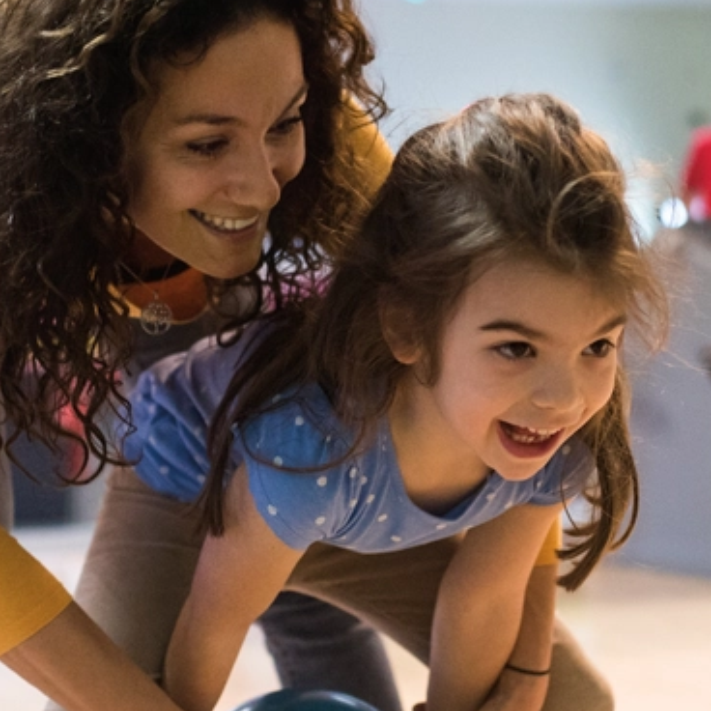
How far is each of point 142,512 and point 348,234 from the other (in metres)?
0.28

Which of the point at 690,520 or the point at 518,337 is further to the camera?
the point at 690,520

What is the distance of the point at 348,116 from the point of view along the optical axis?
1.55m

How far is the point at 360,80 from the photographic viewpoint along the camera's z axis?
154 centimetres

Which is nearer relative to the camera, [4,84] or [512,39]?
[4,84]

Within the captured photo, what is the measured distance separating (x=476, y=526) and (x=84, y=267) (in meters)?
0.37

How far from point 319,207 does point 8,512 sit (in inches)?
14.6

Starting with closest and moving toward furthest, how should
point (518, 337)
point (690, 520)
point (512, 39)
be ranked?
point (518, 337)
point (690, 520)
point (512, 39)

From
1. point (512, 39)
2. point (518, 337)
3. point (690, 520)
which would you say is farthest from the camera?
point (512, 39)

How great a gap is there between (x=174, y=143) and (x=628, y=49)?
42.0ft

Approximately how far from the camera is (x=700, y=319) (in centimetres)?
415

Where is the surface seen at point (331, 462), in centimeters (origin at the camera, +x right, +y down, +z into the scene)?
(-2, 8, 136)

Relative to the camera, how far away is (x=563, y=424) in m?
1.35

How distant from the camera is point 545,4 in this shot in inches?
532

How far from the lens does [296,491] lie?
1.36 meters

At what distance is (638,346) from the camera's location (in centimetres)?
158

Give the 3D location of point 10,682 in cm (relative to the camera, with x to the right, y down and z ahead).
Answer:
(-60, 57, 320)

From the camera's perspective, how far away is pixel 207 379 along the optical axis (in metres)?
1.50

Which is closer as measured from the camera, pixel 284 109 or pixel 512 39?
pixel 284 109

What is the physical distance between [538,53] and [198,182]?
12.4 meters

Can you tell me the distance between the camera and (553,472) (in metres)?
1.43

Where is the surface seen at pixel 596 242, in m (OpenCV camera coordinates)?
(0.18, -0.08, 1.34)

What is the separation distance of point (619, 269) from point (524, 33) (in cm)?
1239
